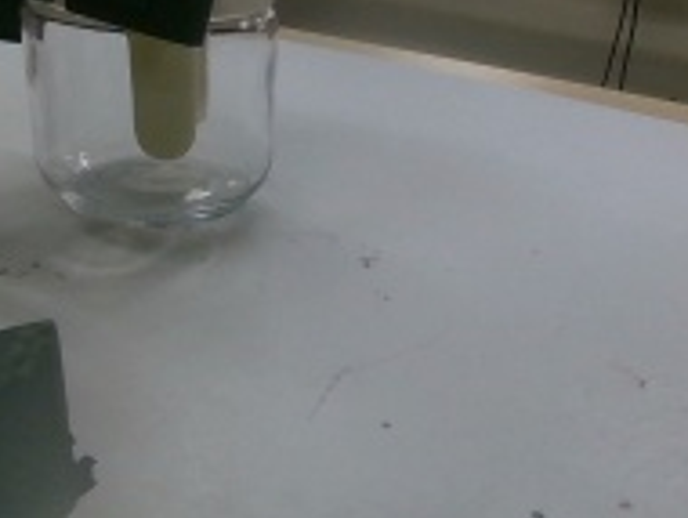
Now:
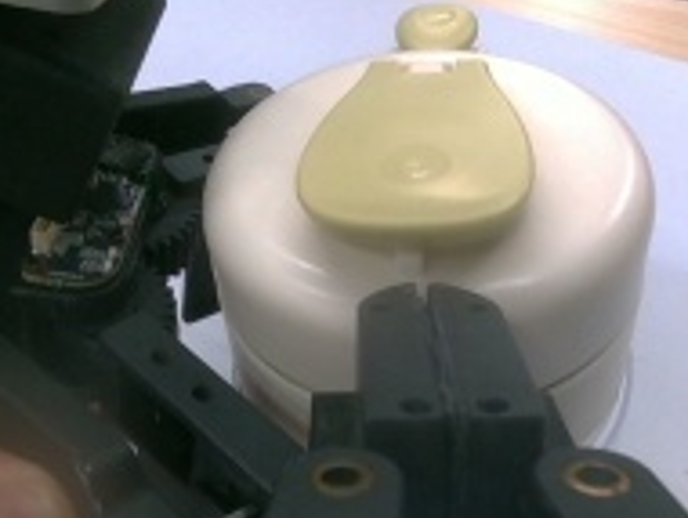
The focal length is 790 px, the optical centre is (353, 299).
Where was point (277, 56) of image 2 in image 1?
hidden
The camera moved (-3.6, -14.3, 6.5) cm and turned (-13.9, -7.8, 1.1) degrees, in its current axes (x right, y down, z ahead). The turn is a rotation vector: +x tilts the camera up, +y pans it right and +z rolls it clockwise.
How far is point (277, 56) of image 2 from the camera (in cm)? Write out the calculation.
In image 1: hidden, so can't triangulate
Estimated depth ≈ 39.1 cm
